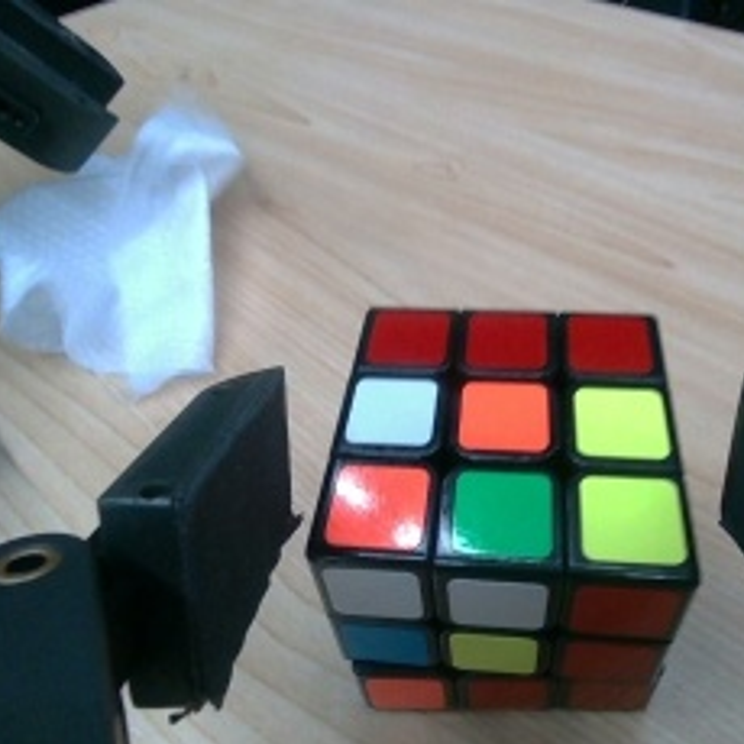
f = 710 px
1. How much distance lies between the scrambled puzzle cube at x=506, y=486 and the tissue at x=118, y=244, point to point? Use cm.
18.2
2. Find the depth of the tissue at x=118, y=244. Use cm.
22.1
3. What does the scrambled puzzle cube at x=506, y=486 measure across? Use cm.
4.9
